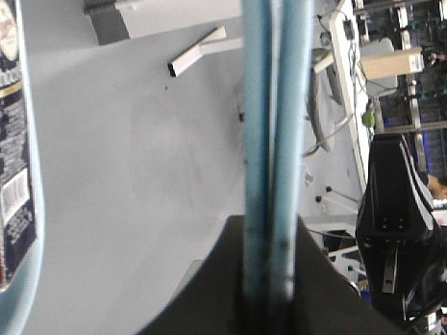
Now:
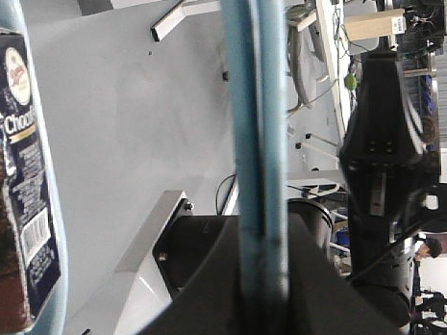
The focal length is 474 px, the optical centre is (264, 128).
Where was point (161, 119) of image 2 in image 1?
[175, 155]
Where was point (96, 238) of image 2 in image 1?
[101, 271]
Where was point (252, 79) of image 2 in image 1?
moved
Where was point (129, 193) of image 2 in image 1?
[138, 227]
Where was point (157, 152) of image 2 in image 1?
[169, 188]
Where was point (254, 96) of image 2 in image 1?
moved
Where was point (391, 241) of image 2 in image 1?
moved
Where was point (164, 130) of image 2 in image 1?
[178, 166]
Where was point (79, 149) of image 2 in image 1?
[88, 176]
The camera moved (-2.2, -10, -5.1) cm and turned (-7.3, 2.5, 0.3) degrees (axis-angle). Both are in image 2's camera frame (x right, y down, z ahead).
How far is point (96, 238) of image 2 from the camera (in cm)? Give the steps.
In image 1: (101, 271)
Lens distortion: small
Corrected for the turn = (101, 271) rotated by (7.3, -2.5, -0.3) degrees = (83, 210)
Parallax in y = 210 - 238 = -28 px
Pixels from centre = 210 - 128 = 82 px
Depth = (focal length * move down - pixels from centre * move ahead) / parallax = (474 * (-10) - 82 * (-5.1)) / (-28) = (-4740 - (-418.2)) / (-28) = -4321.8 / (-28) = 154.3 cm
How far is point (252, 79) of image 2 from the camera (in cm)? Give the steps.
In image 1: it moved, so can't triangulate
Depth by eye ≈ 8.1 cm
